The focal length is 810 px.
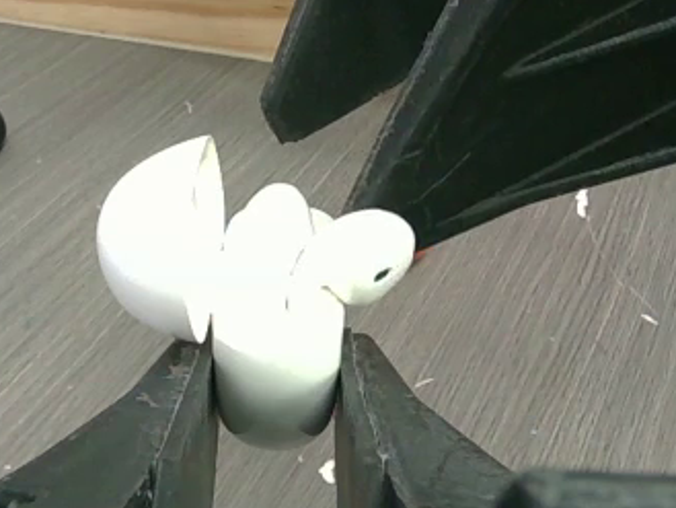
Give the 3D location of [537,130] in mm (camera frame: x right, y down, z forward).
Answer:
(32, -20, 131)

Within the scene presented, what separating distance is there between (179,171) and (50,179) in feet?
1.13

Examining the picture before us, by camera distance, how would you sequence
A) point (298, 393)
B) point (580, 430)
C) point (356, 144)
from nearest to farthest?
1. point (298, 393)
2. point (580, 430)
3. point (356, 144)

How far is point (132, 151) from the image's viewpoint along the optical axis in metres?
0.47

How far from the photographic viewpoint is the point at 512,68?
123 millimetres

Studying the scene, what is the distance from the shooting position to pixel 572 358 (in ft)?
1.26

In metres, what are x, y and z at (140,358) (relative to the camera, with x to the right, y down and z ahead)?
(-0.091, 0.048, 0.363)

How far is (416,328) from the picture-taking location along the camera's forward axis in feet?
1.28

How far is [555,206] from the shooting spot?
46.4 centimetres

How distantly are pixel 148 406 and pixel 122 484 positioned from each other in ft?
0.08

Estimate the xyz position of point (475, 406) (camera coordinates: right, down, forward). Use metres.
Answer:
(0.060, 0.067, 0.360)

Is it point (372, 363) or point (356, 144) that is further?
point (356, 144)

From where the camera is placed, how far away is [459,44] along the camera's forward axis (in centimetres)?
12.0

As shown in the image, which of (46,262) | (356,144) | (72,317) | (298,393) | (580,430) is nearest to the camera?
(298,393)

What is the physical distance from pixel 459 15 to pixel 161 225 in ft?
0.18

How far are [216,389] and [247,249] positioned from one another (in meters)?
0.02

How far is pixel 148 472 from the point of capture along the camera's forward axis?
8.0 centimetres

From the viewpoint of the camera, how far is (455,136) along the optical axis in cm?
12.6

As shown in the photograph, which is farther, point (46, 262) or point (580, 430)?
point (46, 262)

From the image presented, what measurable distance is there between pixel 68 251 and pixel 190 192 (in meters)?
0.30

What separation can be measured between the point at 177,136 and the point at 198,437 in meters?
0.40

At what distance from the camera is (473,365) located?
0.38m

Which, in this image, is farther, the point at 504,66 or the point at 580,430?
the point at 580,430
